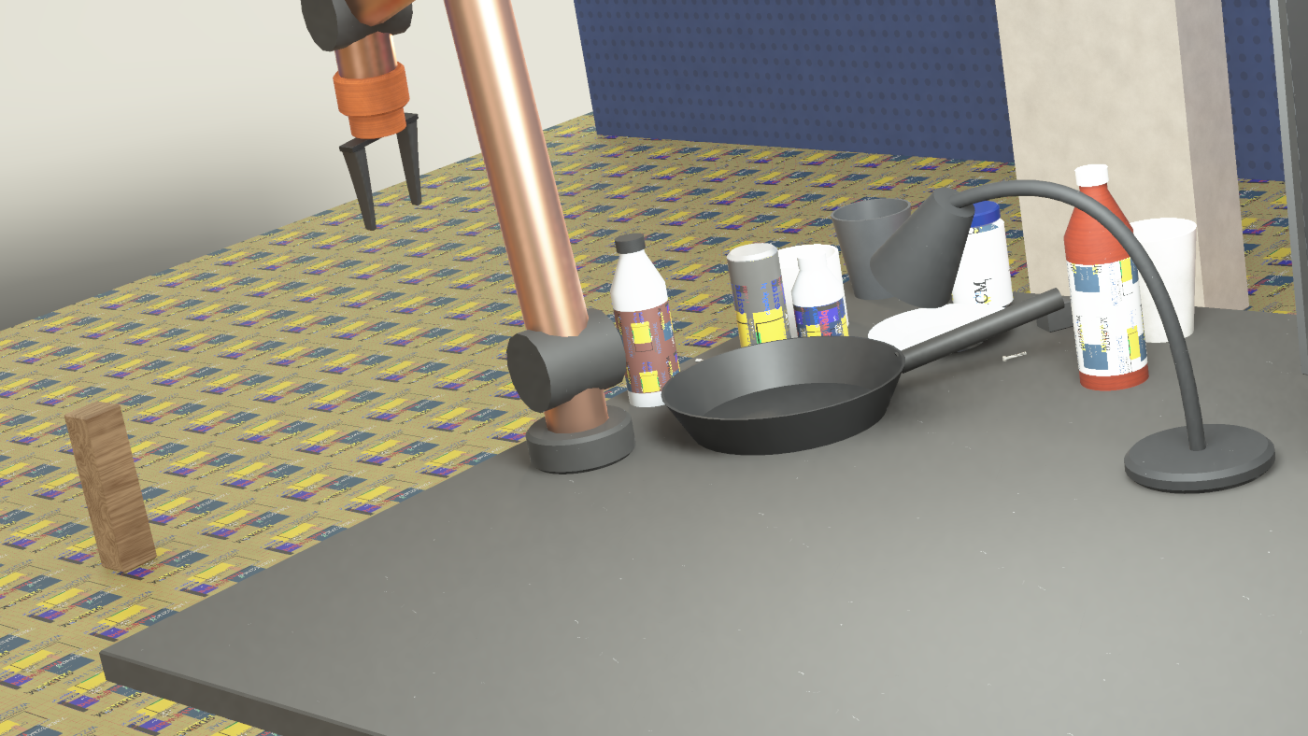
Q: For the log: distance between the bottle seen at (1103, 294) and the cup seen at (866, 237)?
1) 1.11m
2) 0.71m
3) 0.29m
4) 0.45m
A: 4) 0.45m
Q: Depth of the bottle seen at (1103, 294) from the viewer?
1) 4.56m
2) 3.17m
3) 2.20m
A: 3) 2.20m
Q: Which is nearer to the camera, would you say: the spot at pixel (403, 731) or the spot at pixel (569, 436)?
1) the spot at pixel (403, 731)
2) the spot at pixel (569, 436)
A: 1) the spot at pixel (403, 731)
